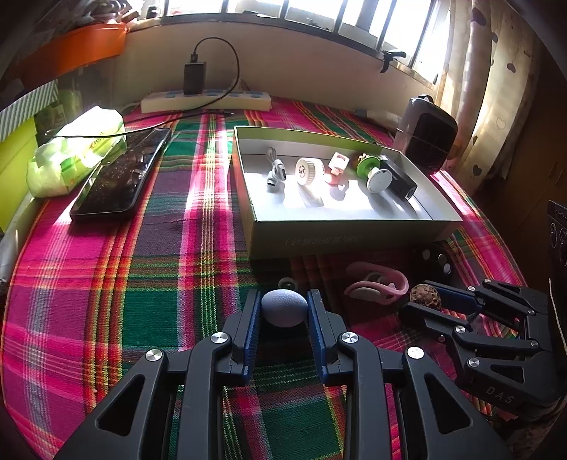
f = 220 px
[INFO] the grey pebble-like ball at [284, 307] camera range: 107 mm
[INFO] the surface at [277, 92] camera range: 457 mm
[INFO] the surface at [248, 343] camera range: 76 mm
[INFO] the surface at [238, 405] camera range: 87 mm
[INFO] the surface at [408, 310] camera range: 126 mm
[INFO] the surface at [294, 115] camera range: 382 mm
